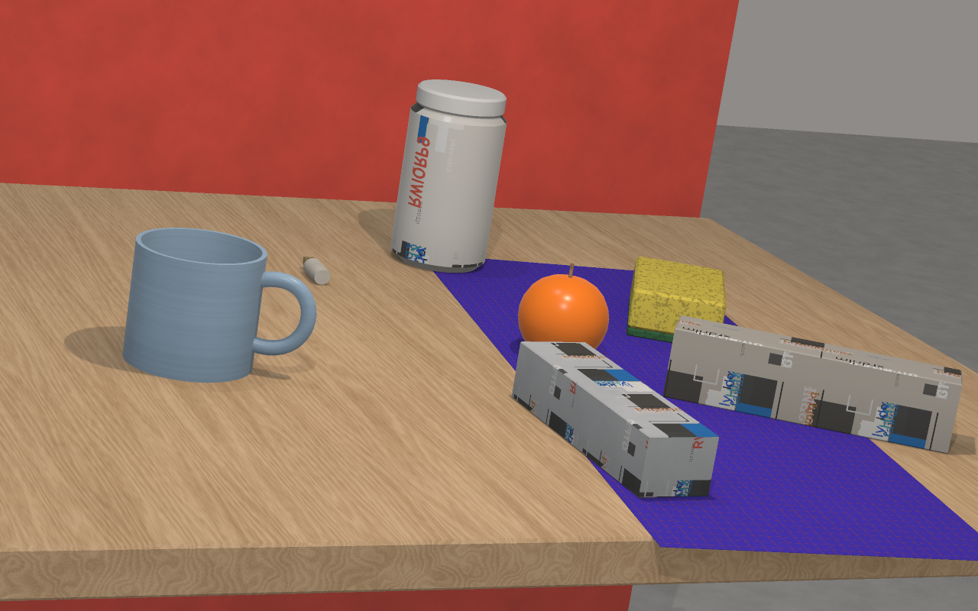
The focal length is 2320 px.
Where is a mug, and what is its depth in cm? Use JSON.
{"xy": [203, 305], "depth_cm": 143.1}
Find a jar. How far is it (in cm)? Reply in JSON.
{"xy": [449, 176], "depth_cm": 176.2}
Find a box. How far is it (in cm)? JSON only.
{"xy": [615, 419], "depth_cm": 138.8}
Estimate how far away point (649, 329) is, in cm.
169.4
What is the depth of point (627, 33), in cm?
206.8
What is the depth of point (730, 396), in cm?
155.5
